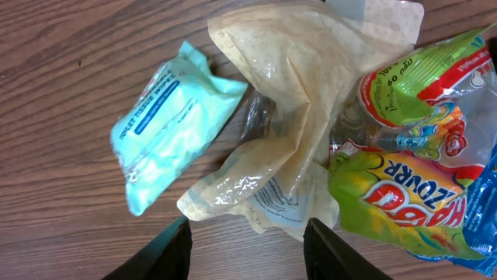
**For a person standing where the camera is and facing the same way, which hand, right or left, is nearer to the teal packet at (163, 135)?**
left

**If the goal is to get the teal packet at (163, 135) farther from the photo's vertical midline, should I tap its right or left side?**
right

